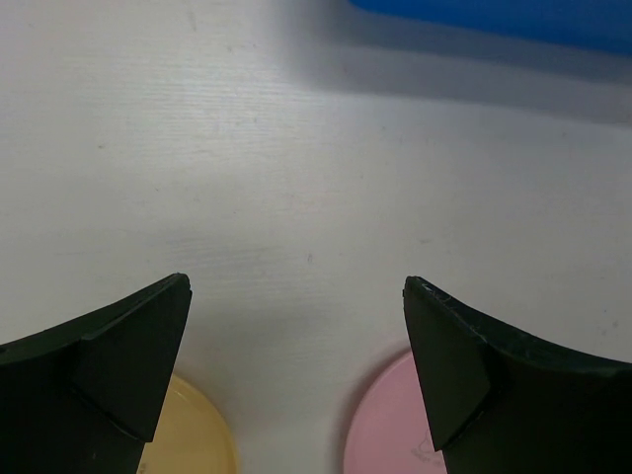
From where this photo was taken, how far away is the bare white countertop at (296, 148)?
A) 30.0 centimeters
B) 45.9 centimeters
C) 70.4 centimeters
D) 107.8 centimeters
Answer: A)
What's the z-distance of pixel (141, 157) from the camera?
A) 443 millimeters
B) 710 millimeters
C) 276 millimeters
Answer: C)
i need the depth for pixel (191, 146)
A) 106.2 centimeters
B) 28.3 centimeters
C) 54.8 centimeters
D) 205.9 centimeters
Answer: B)
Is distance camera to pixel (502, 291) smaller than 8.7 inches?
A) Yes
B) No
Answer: B)
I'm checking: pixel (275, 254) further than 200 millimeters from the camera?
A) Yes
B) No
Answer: A)
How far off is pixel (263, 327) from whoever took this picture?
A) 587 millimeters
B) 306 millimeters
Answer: B)
